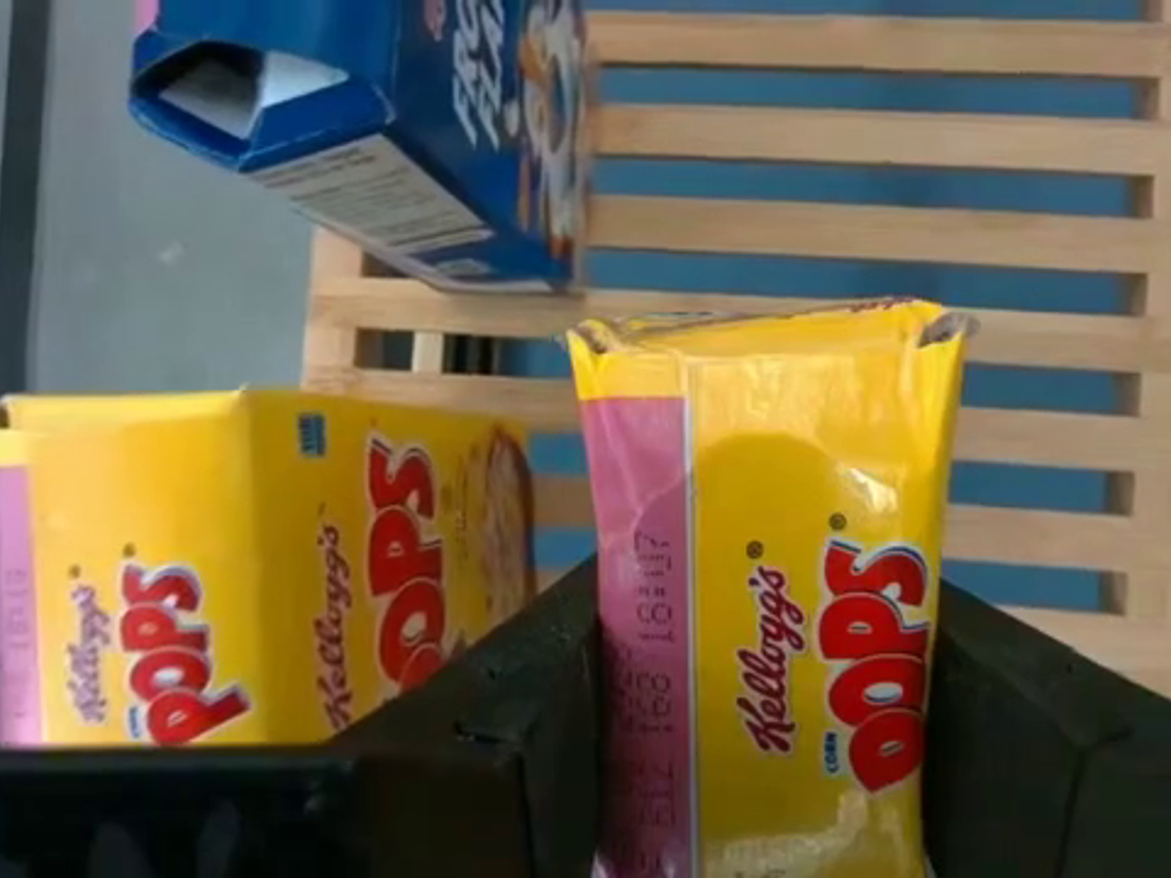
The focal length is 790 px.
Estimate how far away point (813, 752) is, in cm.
8.0
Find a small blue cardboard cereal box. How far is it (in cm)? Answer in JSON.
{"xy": [393, 108], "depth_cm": 10.9}
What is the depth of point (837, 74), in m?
0.222
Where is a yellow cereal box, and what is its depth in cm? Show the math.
Position in the image: (769, 423)
Endpoints: (601, 590), (935, 590)
Size in the image = 935 - 601 = 334 px
True size ≈ 3.4 cm
Depth = focal length * true size / size in the image = 790 * 3.4 / 334 = 8.0 cm
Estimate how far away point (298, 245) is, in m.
1.281
